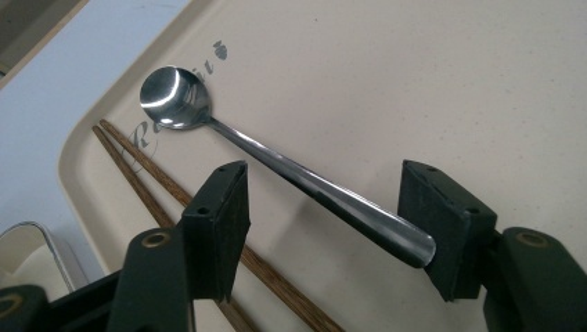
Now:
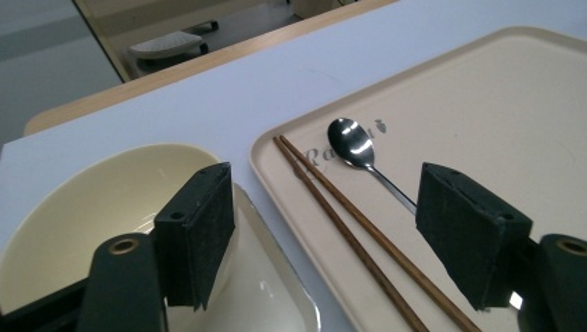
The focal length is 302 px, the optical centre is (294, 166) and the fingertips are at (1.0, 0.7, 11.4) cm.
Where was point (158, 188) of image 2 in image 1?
out of view
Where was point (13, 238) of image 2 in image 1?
out of view
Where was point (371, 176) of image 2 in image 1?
[211, 132]
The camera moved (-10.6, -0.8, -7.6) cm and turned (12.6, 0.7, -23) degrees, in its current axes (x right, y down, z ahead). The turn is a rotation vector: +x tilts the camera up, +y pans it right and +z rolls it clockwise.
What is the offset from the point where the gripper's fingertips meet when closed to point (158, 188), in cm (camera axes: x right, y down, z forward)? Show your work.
In image 1: out of view, so can't triangulate
Estimated depth ≈ 20.8 cm
Right of the camera = (x - centre x) × depth / focal length = (158 - 294) × 20.8 / 302 = -9.4 cm
Down from the camera = (y - centre y) × depth / focal length = (188 - 166) × 20.8 / 302 = 1.5 cm
Offset = (right, down, depth) - fingertips = (-9.4, 1.5, 20.8) - (1.0, 0.7, 11.4) = (-10.4, 0.8, 9.4) cm
Between the fingers? no
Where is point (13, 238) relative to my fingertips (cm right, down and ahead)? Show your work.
In image 1: out of view, so can't triangulate
Estimated depth ≈ 15.5 cm
Right of the camera ≈ -14.6 cm
Down from the camera ≈ 3.8 cm
Offset = (right, down, depth) - fingertips = (-14.6, 3.8, 15.5) - (1.0, 0.7, 11.4) = (-15.6, 3.1, 4.1) cm
Between the fingers? no
